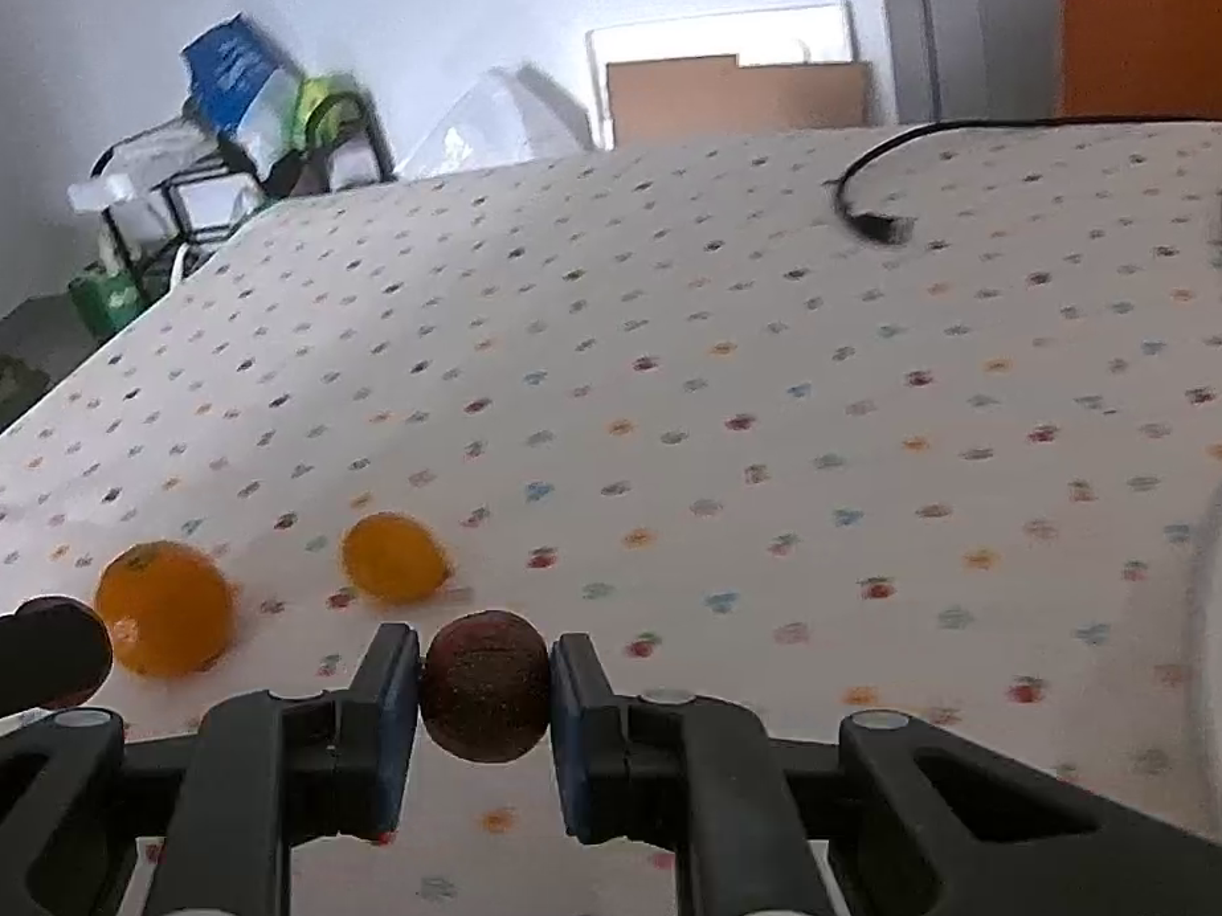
Query: Hey, which is nearer the camera, the small dark brown fruit near 489,666 or the smaller oval orange fruit near 393,559?
A) the smaller oval orange fruit
B) the small dark brown fruit
Result: B
Query: Check whether the smaller oval orange fruit near 393,559 measures more than 50 mm from side to side.
A) No
B) Yes
Result: A
Query: Please tell me the depth of the large orange near 166,606 as seen from the camera.
A) 1088 mm
B) 246 mm
C) 518 mm
Result: B
